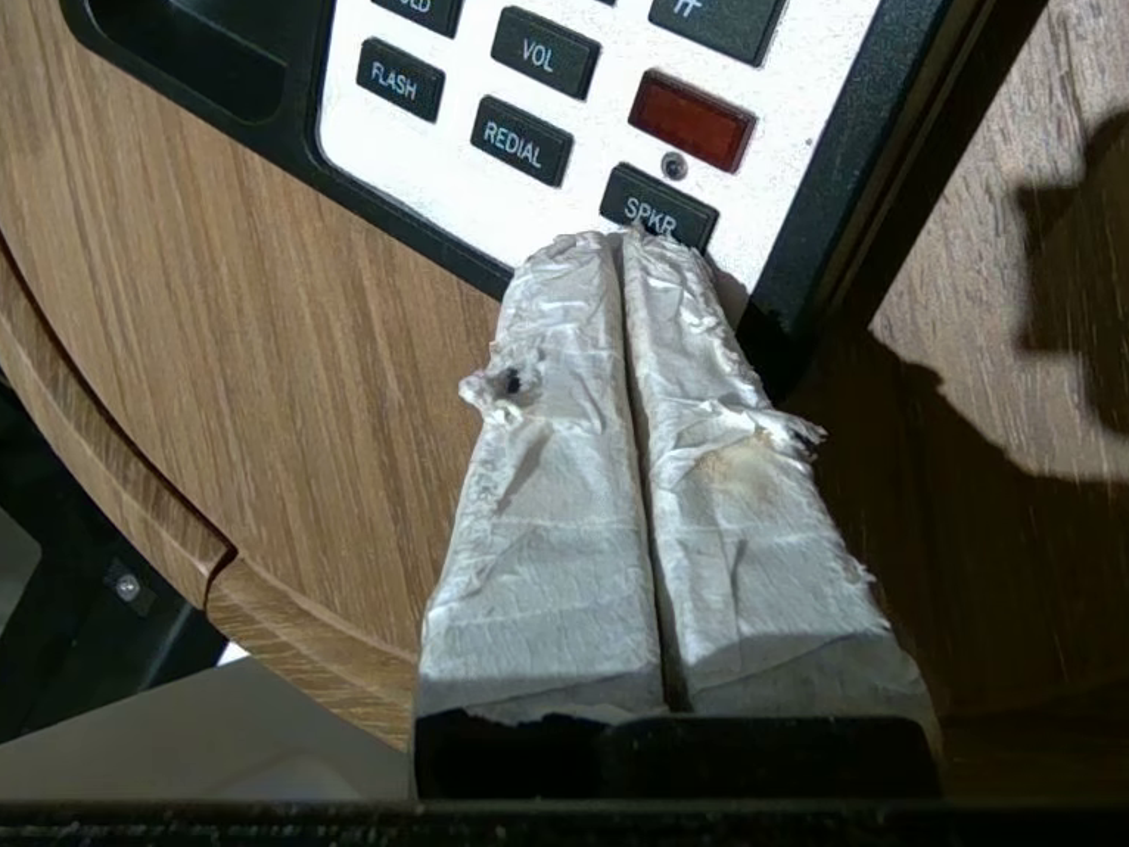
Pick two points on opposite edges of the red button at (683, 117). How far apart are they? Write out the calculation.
True size ≈ 1.5 cm
Opposite edges: (635, 95), (746, 146)
Size in pixels = √((746 - 635)² + (146 - 95)²) = 122 px
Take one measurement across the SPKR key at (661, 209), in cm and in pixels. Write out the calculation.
True size ≈ 1.5 cm
Opposite edges: (605, 187), (713, 230)
Size in pixels = √((713 - 605)² + (230 - 187)²) = 116 px
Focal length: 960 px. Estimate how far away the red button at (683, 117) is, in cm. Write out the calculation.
Distance from the camera = focal length · true size / size in pixels = 960 · 1.5 / 122 = 11.8 cm
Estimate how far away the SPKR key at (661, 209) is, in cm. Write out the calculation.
Distance from the camera = focal length · true size / size in pixels = 960 · 1.5 / 116 = 12.4 cm
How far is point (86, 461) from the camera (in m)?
0.245
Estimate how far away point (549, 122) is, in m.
0.125
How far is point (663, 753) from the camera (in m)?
0.062
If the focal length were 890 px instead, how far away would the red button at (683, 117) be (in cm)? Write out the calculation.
Distance from the camera = focal length · true size / size in pixels = 890 · 1.5 / 122 = 10.9 cm
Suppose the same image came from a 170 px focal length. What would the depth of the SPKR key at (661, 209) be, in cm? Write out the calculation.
Distance from the camera = focal length · true size / size in pixels = 170 · 1.5 / 116 = 2.2 cm
